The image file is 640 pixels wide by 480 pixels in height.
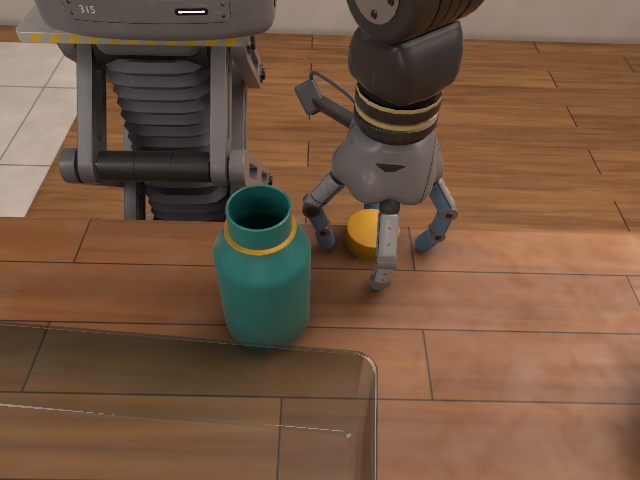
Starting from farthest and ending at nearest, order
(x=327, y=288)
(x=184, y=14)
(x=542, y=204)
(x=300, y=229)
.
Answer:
(x=542, y=204)
(x=184, y=14)
(x=327, y=288)
(x=300, y=229)

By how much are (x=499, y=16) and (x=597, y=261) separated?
84.18 inches

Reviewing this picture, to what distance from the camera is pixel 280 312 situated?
14.58 inches

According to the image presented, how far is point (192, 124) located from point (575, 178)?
4.743ft

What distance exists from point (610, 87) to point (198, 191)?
6.362 feet

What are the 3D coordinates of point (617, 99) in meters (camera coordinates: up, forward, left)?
(0.558, 2.099, -1.182)

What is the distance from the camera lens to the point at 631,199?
172.4 cm

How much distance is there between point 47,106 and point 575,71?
2115 mm

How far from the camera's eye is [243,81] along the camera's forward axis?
90.4 cm

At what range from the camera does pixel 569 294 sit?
45.5 centimetres

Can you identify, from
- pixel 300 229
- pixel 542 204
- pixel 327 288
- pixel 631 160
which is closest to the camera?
pixel 300 229

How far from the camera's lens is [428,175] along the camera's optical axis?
38.1 cm

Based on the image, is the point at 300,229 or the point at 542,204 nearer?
the point at 300,229

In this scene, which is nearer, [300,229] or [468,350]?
[300,229]

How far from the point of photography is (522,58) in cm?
228.3

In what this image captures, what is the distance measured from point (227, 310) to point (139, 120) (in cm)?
50.8

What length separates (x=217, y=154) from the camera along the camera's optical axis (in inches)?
28.88

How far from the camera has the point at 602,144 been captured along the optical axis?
1.908 meters

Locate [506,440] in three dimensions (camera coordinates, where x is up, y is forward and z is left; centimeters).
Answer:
(-14.1, 37.1, -13.1)

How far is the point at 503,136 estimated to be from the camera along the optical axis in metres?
1.923

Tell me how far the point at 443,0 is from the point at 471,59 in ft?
7.103

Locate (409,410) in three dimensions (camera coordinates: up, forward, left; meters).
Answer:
(-0.124, 0.383, -0.065)

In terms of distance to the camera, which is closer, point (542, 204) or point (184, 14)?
point (184, 14)
